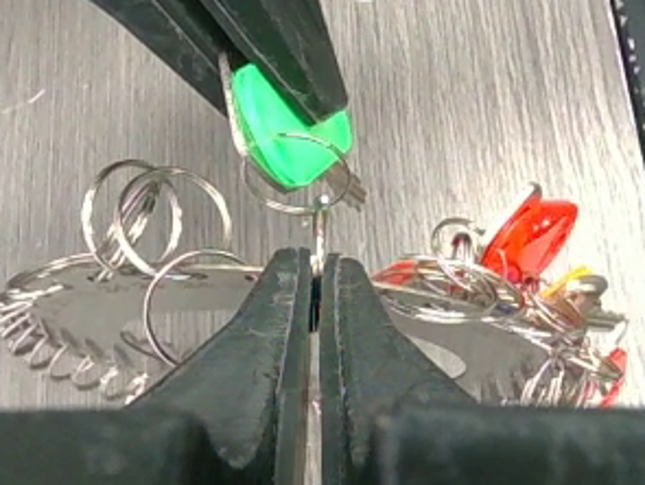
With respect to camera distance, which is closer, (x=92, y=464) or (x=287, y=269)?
(x=92, y=464)

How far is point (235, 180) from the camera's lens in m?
0.33

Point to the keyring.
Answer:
(71,311)

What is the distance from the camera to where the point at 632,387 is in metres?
0.28

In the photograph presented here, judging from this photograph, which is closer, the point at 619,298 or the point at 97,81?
the point at 619,298

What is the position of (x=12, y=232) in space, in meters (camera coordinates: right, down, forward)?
(-0.125, -0.004, 0.346)

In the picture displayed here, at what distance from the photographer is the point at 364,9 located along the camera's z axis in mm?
345

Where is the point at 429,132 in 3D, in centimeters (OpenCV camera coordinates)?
(4.1, -4.2, 32.4)

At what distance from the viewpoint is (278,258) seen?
138mm

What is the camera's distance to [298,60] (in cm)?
13.8

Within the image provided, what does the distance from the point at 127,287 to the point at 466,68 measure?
0.20 metres

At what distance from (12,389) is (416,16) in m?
0.21

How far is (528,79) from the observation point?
322 mm

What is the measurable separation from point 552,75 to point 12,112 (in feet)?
0.74

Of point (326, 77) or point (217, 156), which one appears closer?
point (326, 77)

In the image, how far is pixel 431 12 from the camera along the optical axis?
339 mm

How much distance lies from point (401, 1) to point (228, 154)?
3.69 inches

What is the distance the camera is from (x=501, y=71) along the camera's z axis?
32.5 cm
